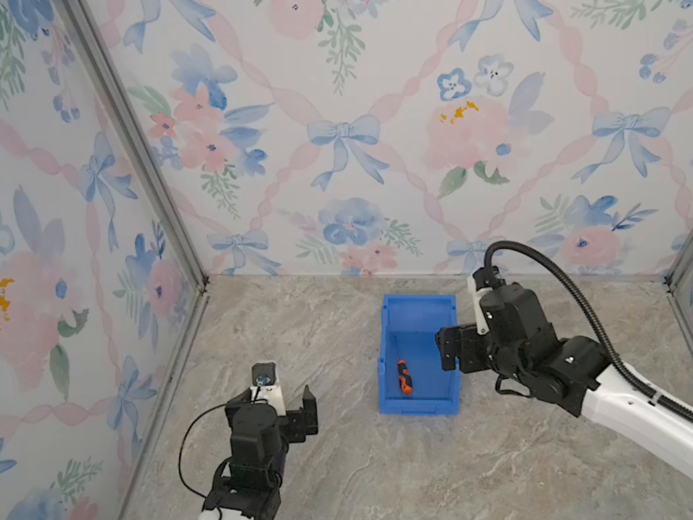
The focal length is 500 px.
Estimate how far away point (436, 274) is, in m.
1.25
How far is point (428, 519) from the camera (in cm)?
86.9
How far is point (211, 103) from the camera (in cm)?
92.3
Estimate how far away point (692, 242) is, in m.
1.15
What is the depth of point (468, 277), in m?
1.25
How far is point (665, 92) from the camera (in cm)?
90.8
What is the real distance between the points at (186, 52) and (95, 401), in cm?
62.3
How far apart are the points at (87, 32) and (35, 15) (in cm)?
7.9
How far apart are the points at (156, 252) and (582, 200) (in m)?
0.94
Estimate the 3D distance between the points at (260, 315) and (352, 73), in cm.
55.5
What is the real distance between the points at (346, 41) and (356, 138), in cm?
17.5
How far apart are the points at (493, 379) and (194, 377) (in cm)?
63.2
